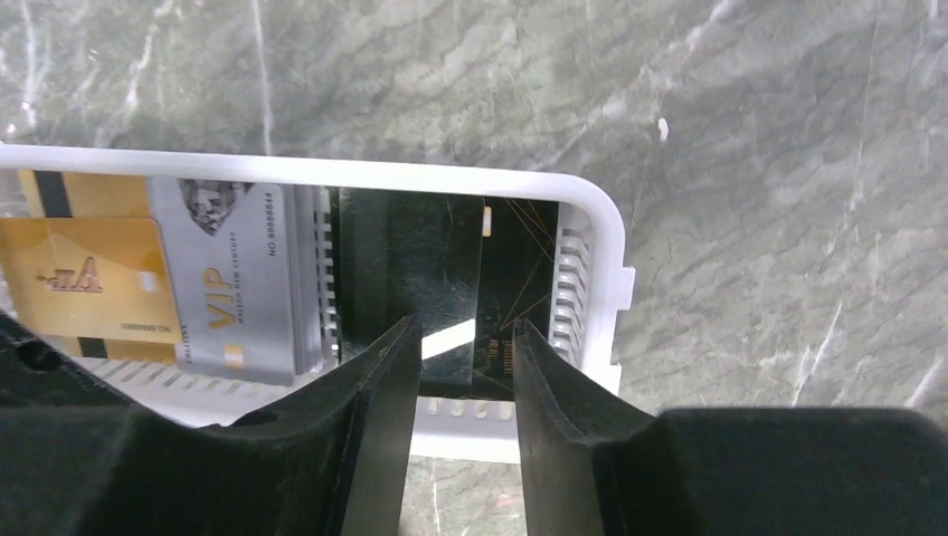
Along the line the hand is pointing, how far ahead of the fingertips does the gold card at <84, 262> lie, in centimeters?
approx. 4.7 centimeters
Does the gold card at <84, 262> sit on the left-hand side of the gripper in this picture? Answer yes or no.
yes
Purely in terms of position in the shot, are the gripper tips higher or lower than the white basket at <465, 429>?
higher
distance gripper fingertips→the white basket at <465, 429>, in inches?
approx. 2.2 inches
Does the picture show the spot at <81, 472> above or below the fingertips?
below
